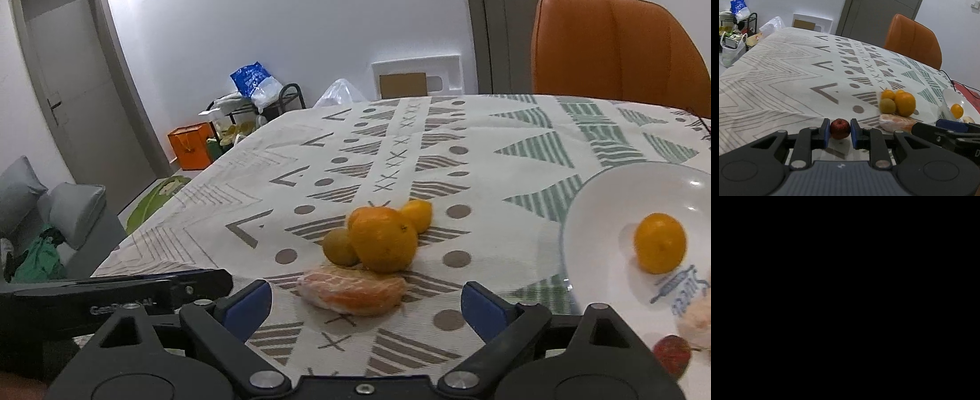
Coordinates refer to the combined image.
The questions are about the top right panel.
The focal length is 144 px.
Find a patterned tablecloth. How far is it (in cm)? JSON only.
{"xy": [769, 82], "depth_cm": 20.0}
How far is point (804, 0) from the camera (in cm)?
135.1
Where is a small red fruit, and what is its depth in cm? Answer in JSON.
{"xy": [840, 128], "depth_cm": 13.4}
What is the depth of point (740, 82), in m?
0.181
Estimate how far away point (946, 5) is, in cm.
97.1
